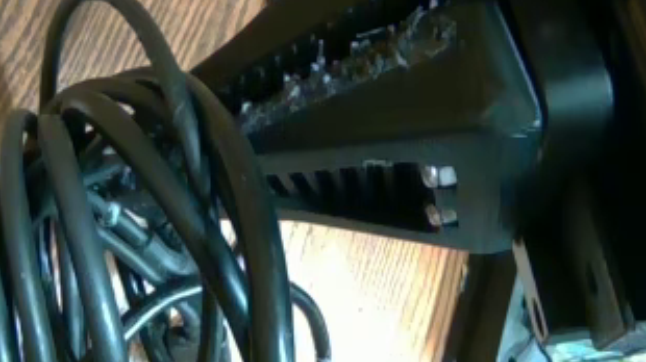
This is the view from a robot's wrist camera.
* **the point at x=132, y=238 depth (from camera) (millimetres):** 134
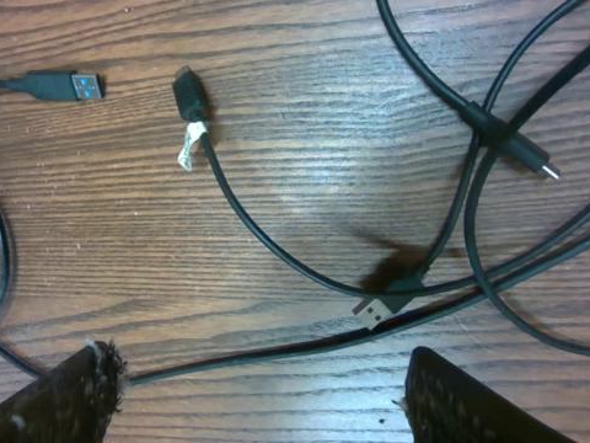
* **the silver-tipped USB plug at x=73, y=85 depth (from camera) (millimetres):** 189
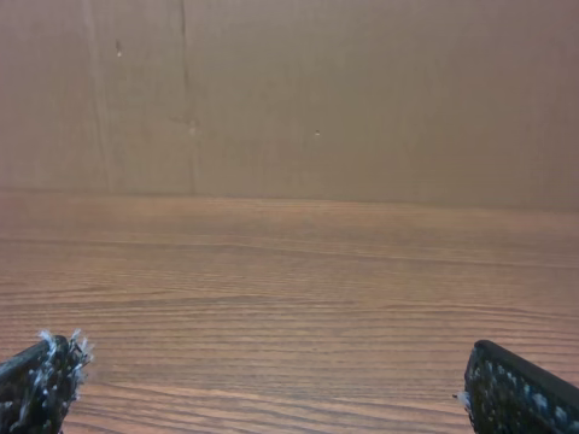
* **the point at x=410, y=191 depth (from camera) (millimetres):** 629
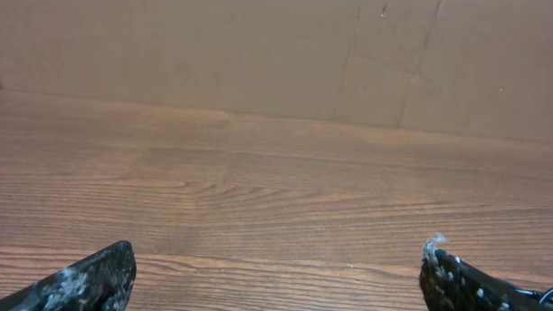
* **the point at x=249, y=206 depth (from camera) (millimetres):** 370
